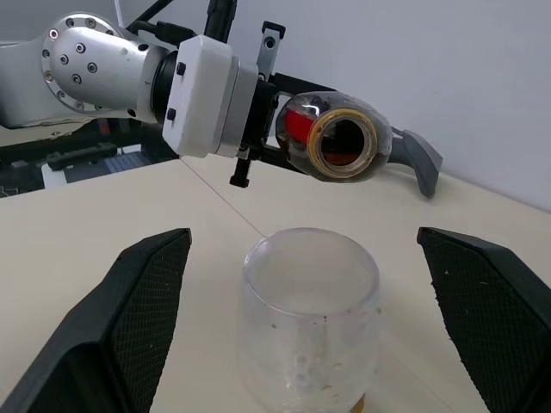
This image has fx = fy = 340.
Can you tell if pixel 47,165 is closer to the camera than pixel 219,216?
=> No
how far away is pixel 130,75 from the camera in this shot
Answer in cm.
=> 18.4cm
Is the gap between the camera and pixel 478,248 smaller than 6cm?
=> No
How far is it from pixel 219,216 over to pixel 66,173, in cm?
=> 62.4cm
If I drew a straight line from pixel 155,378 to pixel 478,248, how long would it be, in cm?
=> 7.8cm
